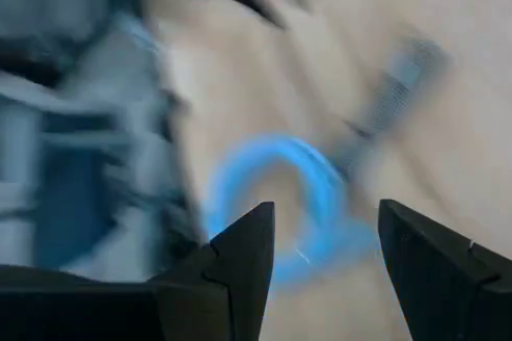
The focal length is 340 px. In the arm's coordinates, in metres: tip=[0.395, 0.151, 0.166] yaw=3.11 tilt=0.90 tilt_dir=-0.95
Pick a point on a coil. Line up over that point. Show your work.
Coil: pixel (324, 192)
Going straight down, the gripper lands at: (452, 241)
Error right in the picture ≈ -0.082 m
Error up in the picture ≈ 0.039 m
Picture right, in the arm's axes = (cos(yaw), sin(yaw)) = (cos(3.11), sin(3.11)) = (-1.000, 0.032)
Picture up, in the arm's axes = (-sin(yaw), cos(yaw)) = (-0.032, -1.000)
Move = error right * picture right + error up * picture up = -0.082 * (-1.000, 0.032) + 0.039 * (-0.032, -1.000) = (0.081, -0.042) m
Target = tip + move = (0.395, 0.151) + (0.081, -0.042) = (0.476, 0.109) m
Distance to move = sqrt(0.081^2 + (-0.042)^2) = 0.091 m
Lined up to begin with (within 0.02 m)? 0.091 >= 0.02, so no
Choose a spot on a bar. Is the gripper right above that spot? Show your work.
Bar: pixel (396, 85)
Going straight down, the gripper lands at: (452, 241)
Error right in the picture ≈ -0.021 m
Error up in the picture ≈ 0.117 m
Picture right, in the arm's axes = (cos(yaw), sin(yaw)) = (cos(3.11), sin(3.11)) = (-1.000, 0.032)
Picture up, in the arm's axes = (-sin(yaw), cos(yaw)) = (-0.032, -1.000)
Move = error right * picture right + error up * picture up = -0.021 * (-1.000, 0.032) + 0.117 * (-0.032, -1.000) = (0.017, -0.118) m
Target = tip + move = (0.395, 0.151) + (0.017, -0.118) = (0.412, 0.033) m
Distance to move = sqrt(0.017^2 + (-0.118)^2) = 0.119 m
Lined up (within 0.02 m)? 0.119 >= 0.02, so no
